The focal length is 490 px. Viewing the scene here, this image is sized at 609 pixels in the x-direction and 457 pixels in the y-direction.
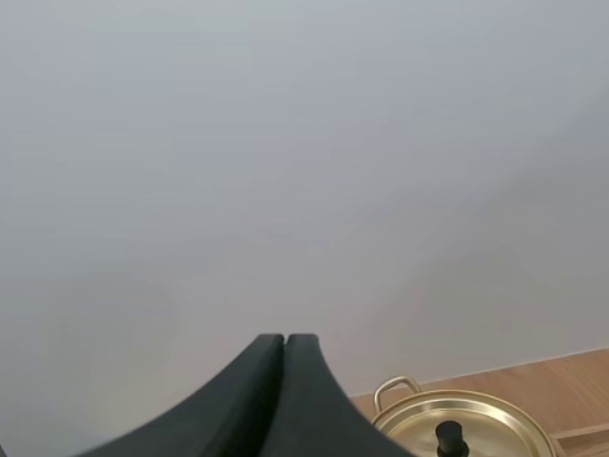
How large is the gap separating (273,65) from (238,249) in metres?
0.207

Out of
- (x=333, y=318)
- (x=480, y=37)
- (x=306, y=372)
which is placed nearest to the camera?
(x=306, y=372)

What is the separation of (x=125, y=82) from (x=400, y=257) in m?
0.351

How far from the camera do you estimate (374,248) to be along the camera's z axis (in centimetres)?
56.5

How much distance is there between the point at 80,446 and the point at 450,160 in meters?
0.595

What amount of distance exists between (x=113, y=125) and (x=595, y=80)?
0.512 metres

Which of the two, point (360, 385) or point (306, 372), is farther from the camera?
point (360, 385)

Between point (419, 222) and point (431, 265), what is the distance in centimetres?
5.8

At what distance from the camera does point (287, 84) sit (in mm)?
502

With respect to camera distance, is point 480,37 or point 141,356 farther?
point 141,356

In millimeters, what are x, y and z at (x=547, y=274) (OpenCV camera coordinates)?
(297, 56, 574)

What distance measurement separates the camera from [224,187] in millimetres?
540

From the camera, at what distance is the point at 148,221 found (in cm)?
55.3

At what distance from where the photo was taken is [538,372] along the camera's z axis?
0.590 m

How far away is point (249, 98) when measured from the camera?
19.97 inches

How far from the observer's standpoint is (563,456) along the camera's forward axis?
1.436 ft

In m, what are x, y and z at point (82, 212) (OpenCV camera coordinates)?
(-0.242, -0.018, 0.548)

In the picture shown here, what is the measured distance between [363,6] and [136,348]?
471 millimetres

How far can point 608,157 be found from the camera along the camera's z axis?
1.726 feet

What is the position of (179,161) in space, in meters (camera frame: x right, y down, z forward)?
(-0.133, -0.072, 0.530)

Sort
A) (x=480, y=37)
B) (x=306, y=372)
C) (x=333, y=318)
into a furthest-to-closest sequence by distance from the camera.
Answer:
(x=333, y=318)
(x=480, y=37)
(x=306, y=372)

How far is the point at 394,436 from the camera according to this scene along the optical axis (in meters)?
0.451

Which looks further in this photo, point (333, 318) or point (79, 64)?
point (333, 318)
